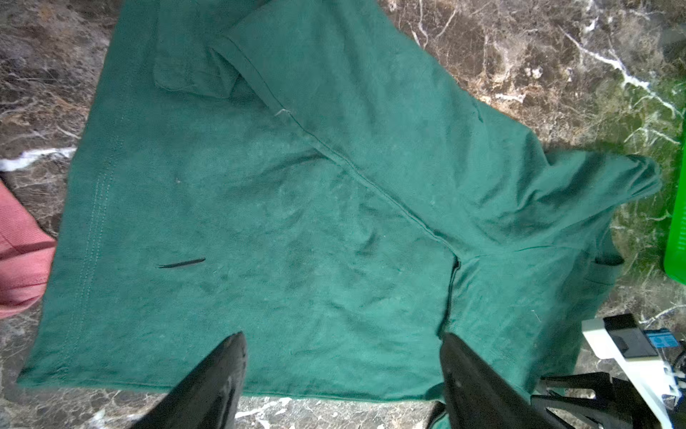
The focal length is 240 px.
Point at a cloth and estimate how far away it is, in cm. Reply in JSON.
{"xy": [287, 149], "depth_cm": 20.9}
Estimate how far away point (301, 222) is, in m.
0.22
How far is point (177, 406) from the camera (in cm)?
6.2
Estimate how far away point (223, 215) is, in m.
0.20
